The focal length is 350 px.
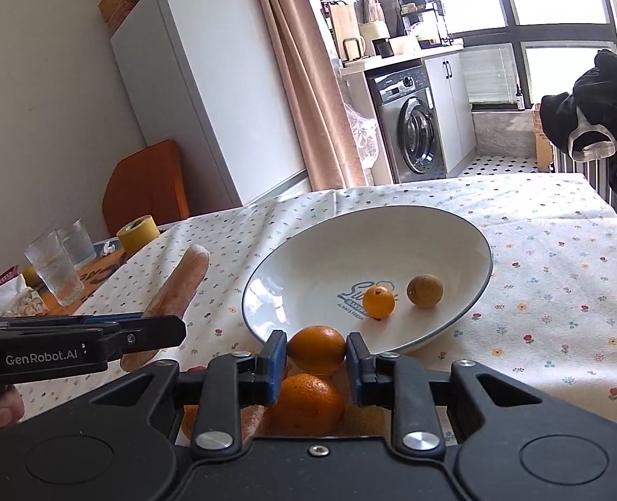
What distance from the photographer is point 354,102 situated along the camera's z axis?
1549 mm

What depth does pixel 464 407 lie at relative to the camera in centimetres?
7.1

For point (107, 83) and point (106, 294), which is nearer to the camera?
point (106, 294)

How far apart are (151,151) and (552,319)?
4.356 ft

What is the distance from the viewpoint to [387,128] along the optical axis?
1.623 metres

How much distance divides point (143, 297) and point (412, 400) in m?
0.444

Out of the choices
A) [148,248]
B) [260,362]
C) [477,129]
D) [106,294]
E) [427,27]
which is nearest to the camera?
[260,362]

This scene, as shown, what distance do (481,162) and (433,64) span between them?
2.865 ft

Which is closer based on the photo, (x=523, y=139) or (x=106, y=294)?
(x=106, y=294)

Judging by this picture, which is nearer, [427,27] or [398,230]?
[398,230]

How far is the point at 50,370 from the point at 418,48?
2.271 meters

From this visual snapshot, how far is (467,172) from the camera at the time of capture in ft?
7.533

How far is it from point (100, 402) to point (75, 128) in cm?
148.4

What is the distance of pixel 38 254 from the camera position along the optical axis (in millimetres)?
476

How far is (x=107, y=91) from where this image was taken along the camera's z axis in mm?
1192

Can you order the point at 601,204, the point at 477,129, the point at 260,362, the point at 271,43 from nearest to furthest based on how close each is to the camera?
the point at 260,362, the point at 601,204, the point at 271,43, the point at 477,129

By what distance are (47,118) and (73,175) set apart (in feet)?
0.878

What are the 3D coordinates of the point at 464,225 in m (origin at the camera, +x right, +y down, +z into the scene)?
(0.135, -0.022, 0.285)

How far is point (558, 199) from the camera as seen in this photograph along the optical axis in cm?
33.6

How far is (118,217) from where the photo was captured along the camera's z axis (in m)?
1.243

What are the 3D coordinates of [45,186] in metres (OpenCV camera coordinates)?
(-1.032, -0.251, 1.081)

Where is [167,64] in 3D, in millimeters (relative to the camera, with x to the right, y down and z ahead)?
(-468, -613, 978)

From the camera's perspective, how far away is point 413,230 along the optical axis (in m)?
0.328
